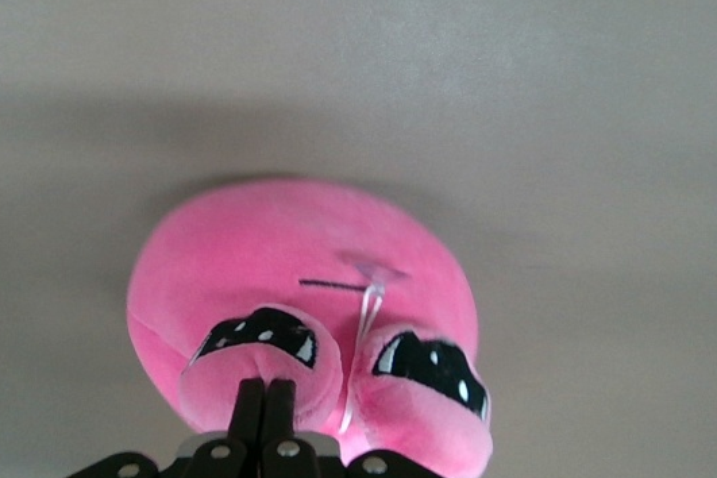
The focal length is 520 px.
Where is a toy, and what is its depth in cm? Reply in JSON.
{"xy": [305, 282], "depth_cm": 24.4}
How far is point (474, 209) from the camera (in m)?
0.341
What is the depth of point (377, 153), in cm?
33.2
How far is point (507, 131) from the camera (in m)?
0.327
